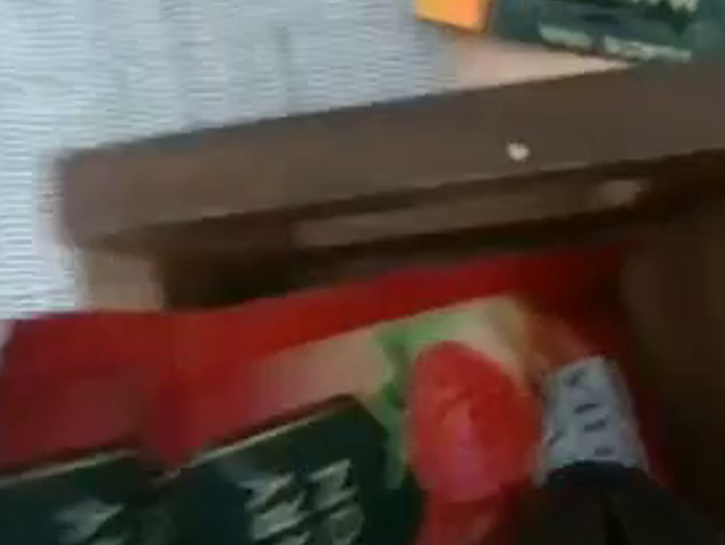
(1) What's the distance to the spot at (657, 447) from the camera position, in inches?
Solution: It's 4.3 in away.
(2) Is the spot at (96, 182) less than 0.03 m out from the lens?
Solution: No.
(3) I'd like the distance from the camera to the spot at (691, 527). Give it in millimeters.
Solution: Close to 78 mm.
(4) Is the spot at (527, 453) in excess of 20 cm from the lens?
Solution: No.
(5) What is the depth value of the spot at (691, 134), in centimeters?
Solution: It's roughly 7.2 cm from the lens.
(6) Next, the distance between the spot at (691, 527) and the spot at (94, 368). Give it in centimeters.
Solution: Close to 5.8 cm.
